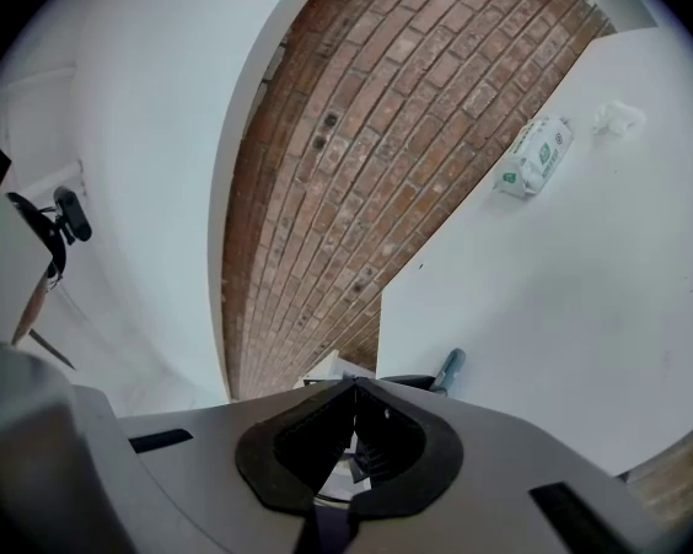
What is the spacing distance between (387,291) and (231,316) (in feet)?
3.300

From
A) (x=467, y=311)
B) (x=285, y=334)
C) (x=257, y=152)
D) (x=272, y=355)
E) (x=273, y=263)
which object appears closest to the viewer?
(x=467, y=311)

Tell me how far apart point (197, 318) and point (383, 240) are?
114.0 cm

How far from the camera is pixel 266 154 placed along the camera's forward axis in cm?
50.1

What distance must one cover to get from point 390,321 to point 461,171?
1.548ft

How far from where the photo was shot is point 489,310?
0.778ft

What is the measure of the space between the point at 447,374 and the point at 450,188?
1.586 feet

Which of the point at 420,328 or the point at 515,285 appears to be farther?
the point at 420,328

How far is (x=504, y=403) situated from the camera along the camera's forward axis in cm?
14.4

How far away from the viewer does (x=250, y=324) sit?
1.079 meters

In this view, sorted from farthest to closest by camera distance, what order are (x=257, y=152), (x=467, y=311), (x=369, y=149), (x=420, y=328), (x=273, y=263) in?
(x=273, y=263) > (x=257, y=152) > (x=369, y=149) > (x=420, y=328) > (x=467, y=311)

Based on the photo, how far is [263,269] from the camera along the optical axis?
0.781 metres

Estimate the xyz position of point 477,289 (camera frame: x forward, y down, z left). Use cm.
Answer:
(28.1, 1.9, -22.8)

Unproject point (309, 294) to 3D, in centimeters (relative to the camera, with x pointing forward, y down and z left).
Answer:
(80.9, 7.5, 16.6)

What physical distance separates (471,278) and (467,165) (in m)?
0.342

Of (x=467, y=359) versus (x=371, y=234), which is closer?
(x=467, y=359)

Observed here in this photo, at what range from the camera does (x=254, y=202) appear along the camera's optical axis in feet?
1.982

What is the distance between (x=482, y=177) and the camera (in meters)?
0.419

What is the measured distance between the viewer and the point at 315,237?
64.4 cm

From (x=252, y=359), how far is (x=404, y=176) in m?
1.676

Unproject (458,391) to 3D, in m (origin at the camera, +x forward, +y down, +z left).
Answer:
(0.210, 0.161, -0.160)

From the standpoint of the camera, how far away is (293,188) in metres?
0.556

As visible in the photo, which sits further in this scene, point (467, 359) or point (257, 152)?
point (257, 152)
